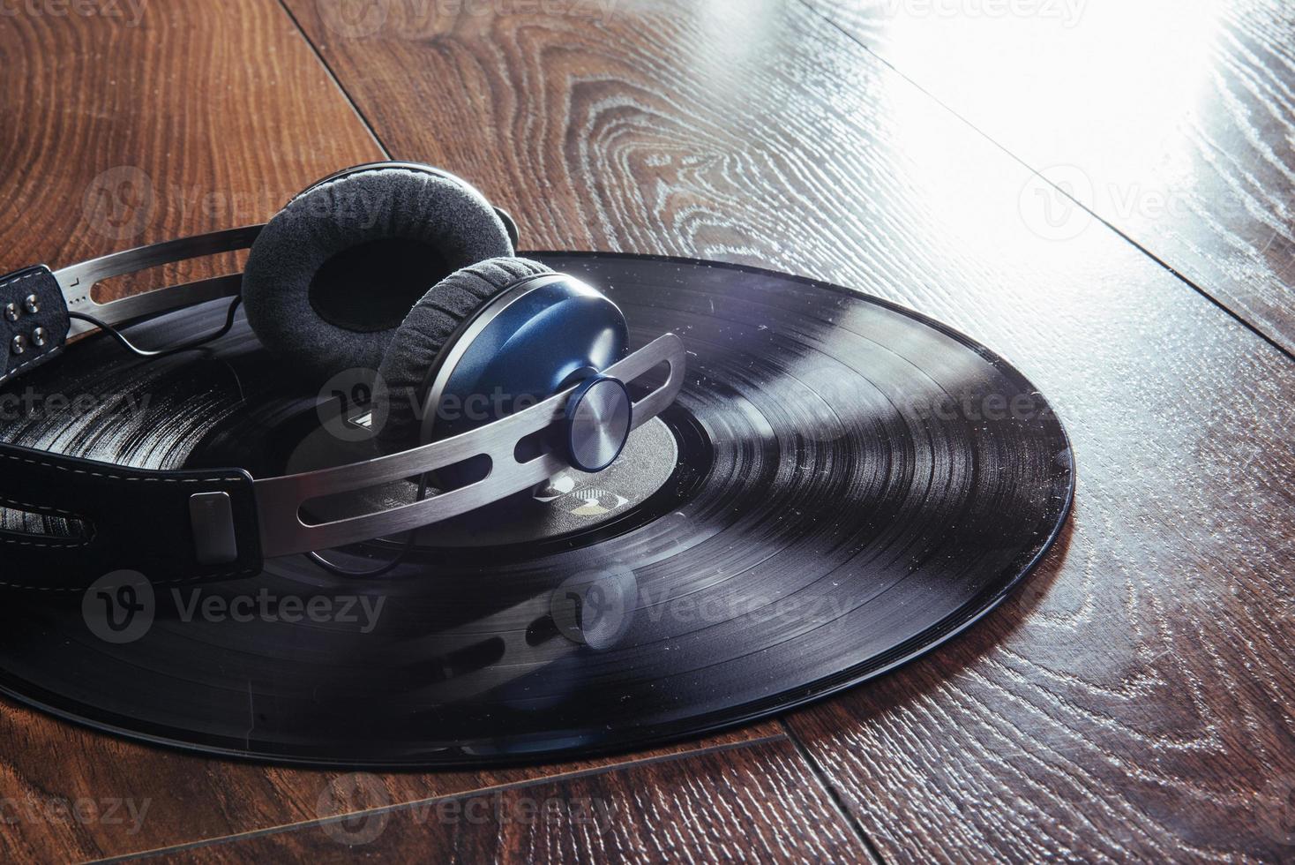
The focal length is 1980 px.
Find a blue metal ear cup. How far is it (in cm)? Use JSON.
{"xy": [498, 354], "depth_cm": 49.1}
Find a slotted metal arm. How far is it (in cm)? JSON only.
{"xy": [445, 455], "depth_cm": 46.0}
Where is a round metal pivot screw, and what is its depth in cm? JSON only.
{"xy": [597, 422], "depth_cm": 49.6}
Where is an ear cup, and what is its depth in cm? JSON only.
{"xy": [362, 265], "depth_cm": 56.0}
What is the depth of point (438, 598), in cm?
48.4
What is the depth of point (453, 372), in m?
0.488
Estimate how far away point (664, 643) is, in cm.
47.0
